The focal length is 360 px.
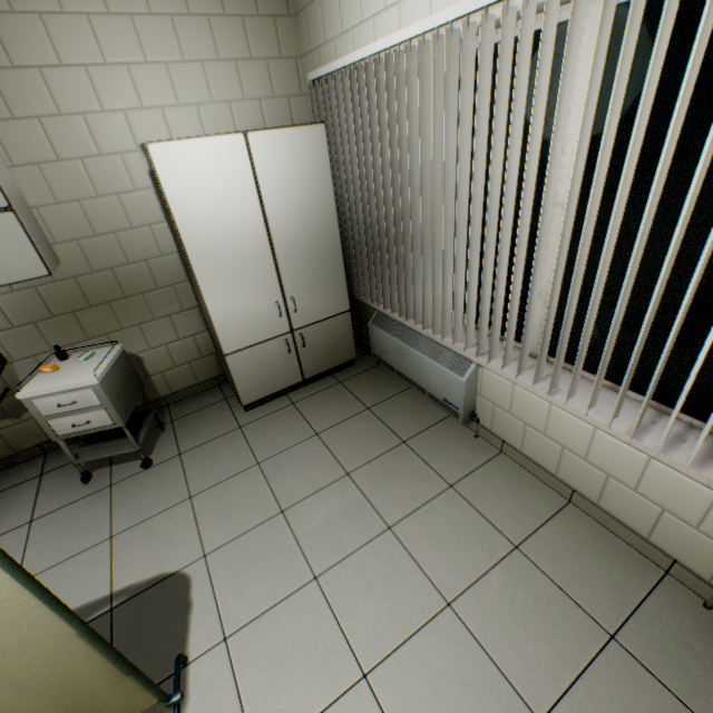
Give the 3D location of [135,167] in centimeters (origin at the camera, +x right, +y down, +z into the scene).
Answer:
(-164, -140, 264)

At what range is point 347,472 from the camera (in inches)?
99.9

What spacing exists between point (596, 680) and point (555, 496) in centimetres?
90

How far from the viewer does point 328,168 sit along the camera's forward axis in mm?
2709

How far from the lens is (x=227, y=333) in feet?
9.25

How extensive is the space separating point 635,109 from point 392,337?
1995 mm

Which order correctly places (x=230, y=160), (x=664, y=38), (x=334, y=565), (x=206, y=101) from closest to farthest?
(x=664, y=38)
(x=334, y=565)
(x=230, y=160)
(x=206, y=101)

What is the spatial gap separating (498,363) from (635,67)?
56.1 inches

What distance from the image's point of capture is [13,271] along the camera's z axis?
2.13 m

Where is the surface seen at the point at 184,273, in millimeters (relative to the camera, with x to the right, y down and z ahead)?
(-1497, -722, 3102)

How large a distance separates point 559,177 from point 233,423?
9.48ft

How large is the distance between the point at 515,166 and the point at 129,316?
3035mm

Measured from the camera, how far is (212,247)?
2.51 meters

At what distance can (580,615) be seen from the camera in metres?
1.67

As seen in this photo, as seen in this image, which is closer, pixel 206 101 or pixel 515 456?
pixel 515 456

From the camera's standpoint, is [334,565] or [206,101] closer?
[334,565]

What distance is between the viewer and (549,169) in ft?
4.86

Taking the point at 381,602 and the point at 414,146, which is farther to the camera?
the point at 414,146

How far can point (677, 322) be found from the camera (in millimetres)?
1255

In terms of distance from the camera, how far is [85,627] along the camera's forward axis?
1.12m

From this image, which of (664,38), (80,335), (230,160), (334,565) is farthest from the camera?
(80,335)

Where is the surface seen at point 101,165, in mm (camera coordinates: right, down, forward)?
(-1816, -1363, 2543)

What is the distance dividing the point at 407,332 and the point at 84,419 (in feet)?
7.99
